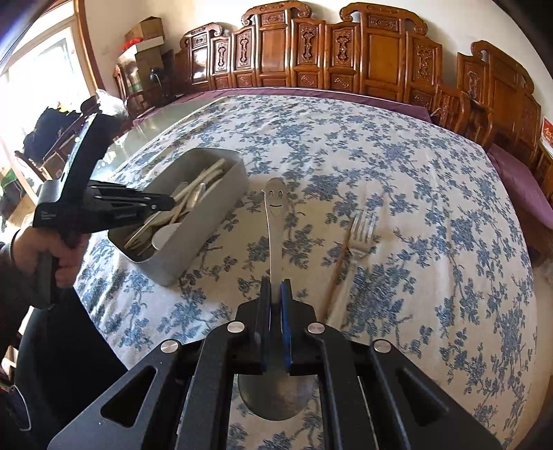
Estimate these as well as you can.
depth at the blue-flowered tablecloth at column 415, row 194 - 28 cm.
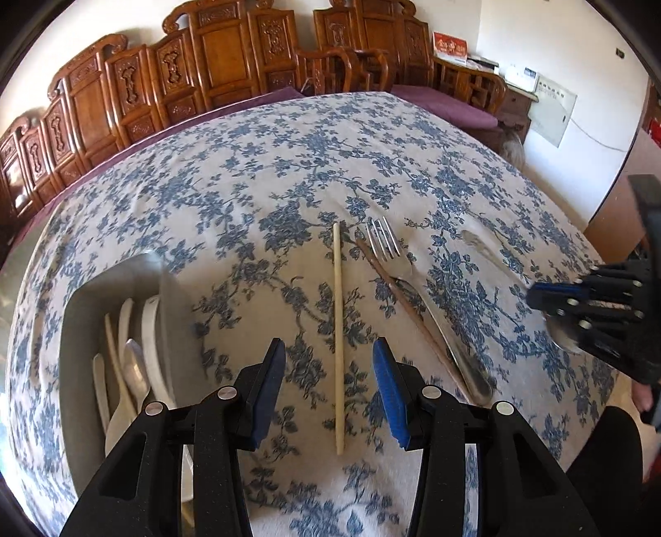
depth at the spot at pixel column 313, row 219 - 25 cm.
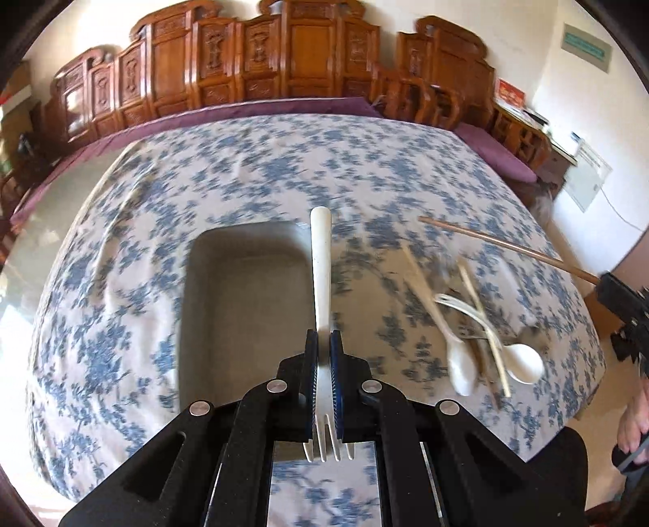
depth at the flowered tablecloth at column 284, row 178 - 38 cm.
